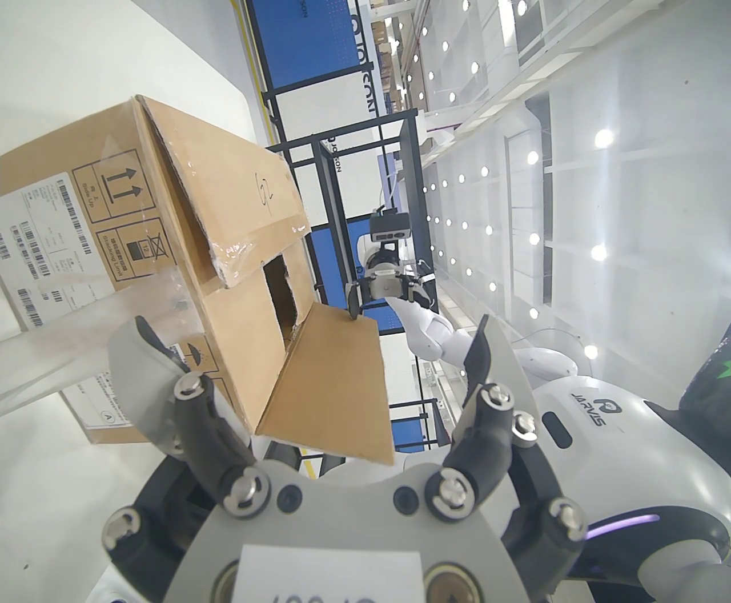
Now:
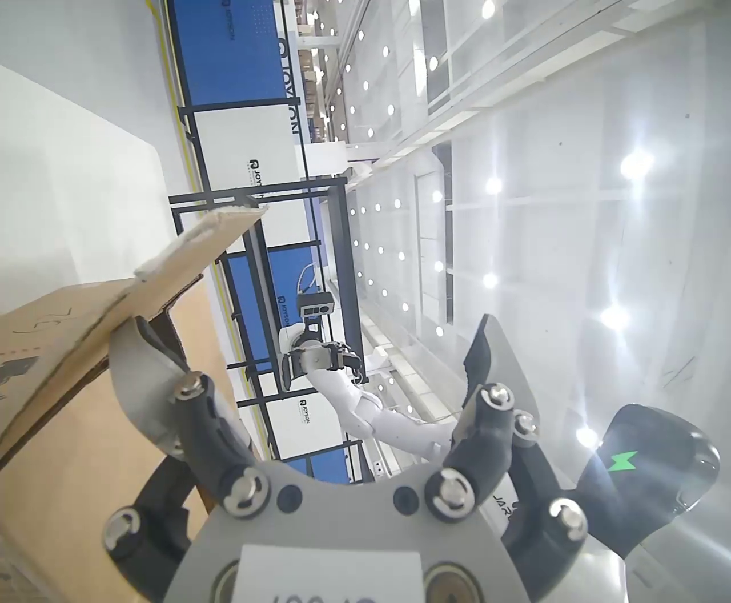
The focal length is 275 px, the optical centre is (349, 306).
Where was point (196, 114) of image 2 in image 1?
[278, 97]
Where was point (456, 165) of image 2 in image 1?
[556, 119]
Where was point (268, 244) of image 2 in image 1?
[347, 215]
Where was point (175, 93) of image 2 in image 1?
[258, 80]
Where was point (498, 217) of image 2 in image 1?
[610, 175]
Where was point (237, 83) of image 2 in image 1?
[315, 62]
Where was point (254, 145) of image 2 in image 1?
[332, 120]
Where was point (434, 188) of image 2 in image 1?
[529, 148]
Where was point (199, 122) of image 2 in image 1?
[280, 104]
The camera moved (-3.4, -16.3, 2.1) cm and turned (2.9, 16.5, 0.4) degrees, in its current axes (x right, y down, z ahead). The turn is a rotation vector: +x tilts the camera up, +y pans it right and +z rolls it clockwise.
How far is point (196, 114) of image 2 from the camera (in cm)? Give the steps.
Same point in image 1: (278, 97)
Lens distortion: too large to triangulate
Depth by eye ~ 248.4 cm
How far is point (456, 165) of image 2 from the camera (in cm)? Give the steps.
Same point in image 1: (556, 119)
Lens distortion: too large to triangulate
Depth by eye ~ 491.7 cm
